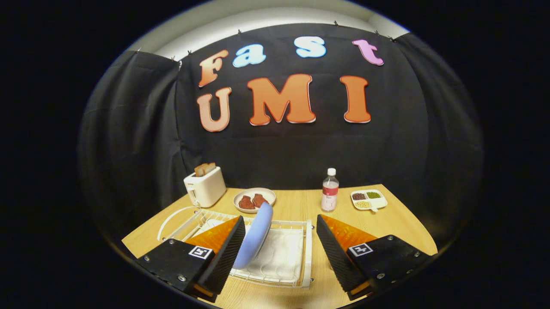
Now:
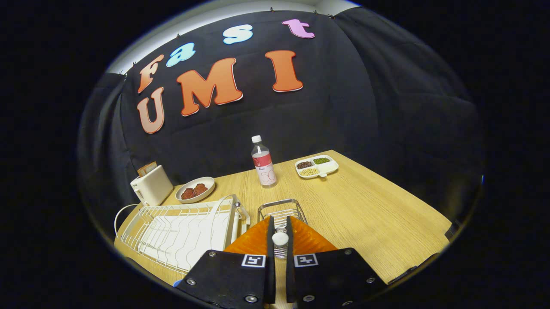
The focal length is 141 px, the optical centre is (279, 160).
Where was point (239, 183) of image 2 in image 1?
[299, 201]
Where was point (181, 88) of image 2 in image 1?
[251, 95]
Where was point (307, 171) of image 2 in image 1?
[361, 203]
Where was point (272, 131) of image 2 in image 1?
[334, 158]
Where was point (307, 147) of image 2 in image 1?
[360, 177]
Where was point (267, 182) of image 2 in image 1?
[328, 208]
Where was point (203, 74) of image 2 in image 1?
[277, 86]
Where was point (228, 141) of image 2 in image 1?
[292, 159]
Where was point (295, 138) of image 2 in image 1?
[353, 167]
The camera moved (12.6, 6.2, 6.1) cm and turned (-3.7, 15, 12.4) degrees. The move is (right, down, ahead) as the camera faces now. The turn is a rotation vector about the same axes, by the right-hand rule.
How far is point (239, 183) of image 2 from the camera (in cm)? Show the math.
In image 1: (299, 201)
Lens distortion: too large to triangulate
Depth by eye ≈ 53.5 cm
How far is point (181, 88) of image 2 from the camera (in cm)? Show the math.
In image 1: (251, 95)
Lens distortion: too large to triangulate
Depth by eye ≈ 52.1 cm
